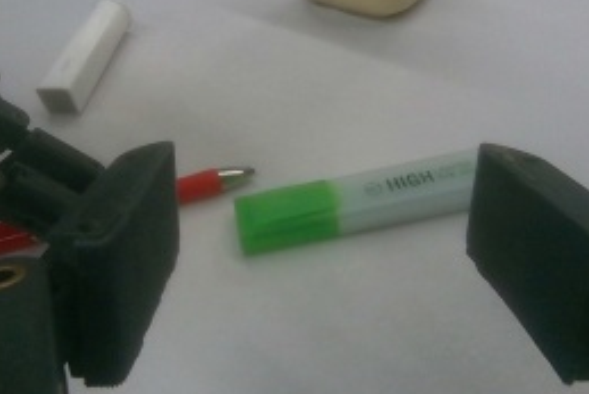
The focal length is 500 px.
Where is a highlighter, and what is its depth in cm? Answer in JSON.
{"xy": [367, 199], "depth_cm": 19.4}
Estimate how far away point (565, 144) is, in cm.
22.7
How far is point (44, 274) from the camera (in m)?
0.065
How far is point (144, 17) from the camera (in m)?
0.348
